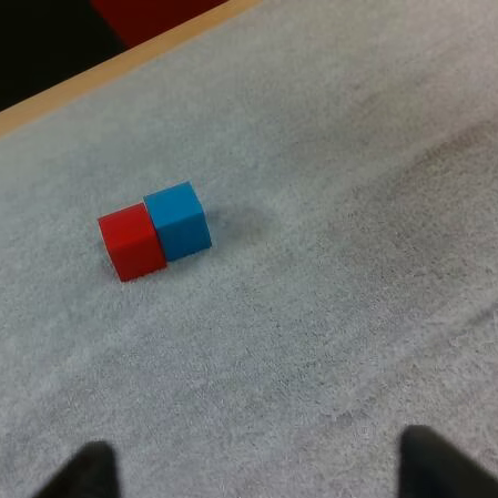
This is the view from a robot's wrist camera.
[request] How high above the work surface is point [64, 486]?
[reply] approximately 31.5 cm
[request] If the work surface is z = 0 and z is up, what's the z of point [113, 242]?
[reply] approximately 4.0 cm
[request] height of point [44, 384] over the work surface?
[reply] approximately 0.0 cm
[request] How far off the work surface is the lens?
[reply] approximately 40.5 cm
